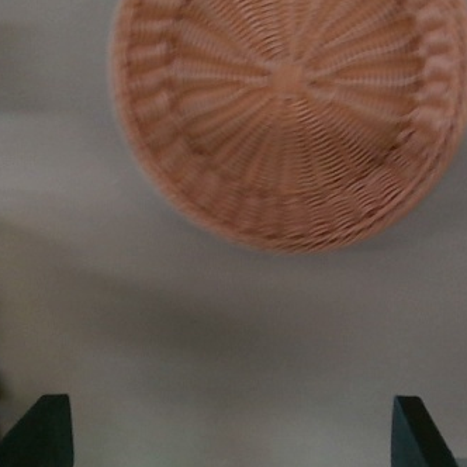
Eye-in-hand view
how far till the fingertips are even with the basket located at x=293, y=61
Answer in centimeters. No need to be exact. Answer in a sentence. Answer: Moving straight along its axis, the tool tip reaches the level of the basket located at x=293, y=61 after 34 cm.
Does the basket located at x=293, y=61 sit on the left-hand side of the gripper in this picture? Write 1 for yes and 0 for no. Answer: 0
